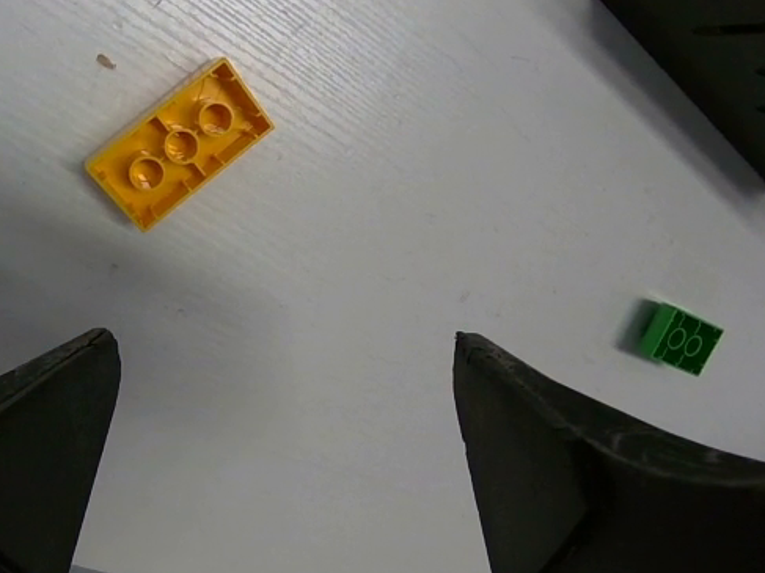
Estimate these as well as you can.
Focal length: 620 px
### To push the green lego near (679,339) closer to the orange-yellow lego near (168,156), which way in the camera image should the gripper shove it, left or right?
Left.

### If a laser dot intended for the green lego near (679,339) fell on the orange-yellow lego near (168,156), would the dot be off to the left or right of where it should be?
Left.

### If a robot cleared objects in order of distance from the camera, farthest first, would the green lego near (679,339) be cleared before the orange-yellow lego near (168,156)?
Yes.

